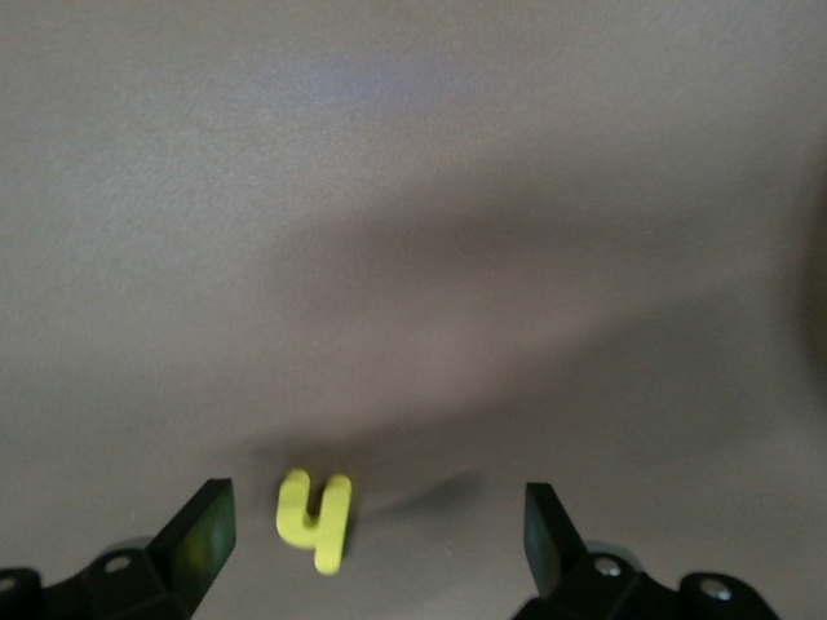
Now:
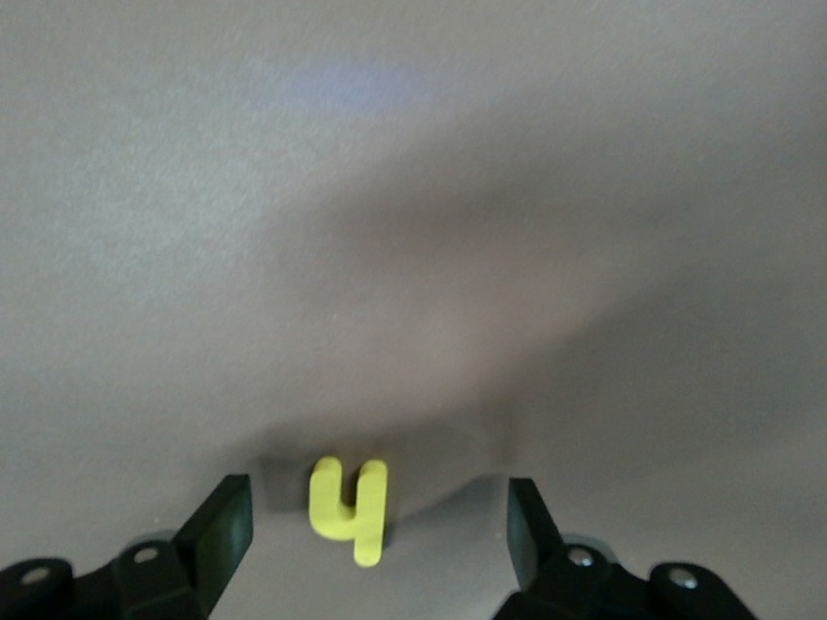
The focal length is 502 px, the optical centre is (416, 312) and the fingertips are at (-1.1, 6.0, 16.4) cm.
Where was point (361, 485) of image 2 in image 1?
[325, 497]
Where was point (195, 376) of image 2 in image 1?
[184, 386]
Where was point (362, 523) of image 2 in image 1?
[324, 533]
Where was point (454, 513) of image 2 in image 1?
[413, 523]
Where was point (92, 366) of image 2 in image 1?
[87, 370]
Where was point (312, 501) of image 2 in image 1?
[279, 511]
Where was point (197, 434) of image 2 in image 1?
[180, 440]
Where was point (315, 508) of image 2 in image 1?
[283, 517]
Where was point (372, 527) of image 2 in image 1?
[333, 537]
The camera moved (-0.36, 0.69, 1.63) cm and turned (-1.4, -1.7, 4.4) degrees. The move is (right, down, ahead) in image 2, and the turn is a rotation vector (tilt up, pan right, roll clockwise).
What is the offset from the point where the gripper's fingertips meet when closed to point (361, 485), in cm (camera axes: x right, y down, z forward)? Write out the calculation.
Match in image 1: (325, 497)
Lens distortion: small
With the camera's turn undone = (325, 497) rotated by (1.4, 1.7, -4.4) degrees = (355, 488)
Shift in x = 355 - 361 = -6 px, too small to triangulate
Depth: about 15.1 cm
Right of the camera = (x - centre x) * depth / focal length = (361 - 416) * 15.1 / 502 = -1.7 cm
Down from the camera = (y - centre y) * depth / focal length = (485 - 312) * 15.1 / 502 = 5.2 cm
Offset = (right, down, depth) - fingertips = (-1.7, 5.2, 15.1) - (-1.1, 6.0, 16.4) = (-0.6, -0.8, -1.3) cm
Between the fingers? yes
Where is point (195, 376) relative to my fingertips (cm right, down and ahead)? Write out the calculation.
Match in image 1: (184, 386)
Lens distortion: small, but the parallax is too slight for a reliable depth
Depth: about 15.2 cm
Right of the camera = (x - centre x) * depth / focal length = (195 - 416) * 15.2 / 502 = -6.7 cm
Down from the camera = (y - centre y) * depth / focal length = (376 - 312) * 15.2 / 502 = 1.9 cm
Offset = (right, down, depth) - fingertips = (-6.7, 1.9, 15.2) - (-1.1, 6.0, 16.4) = (-5.6, -4.1, -1.2) cm
Between the fingers? no
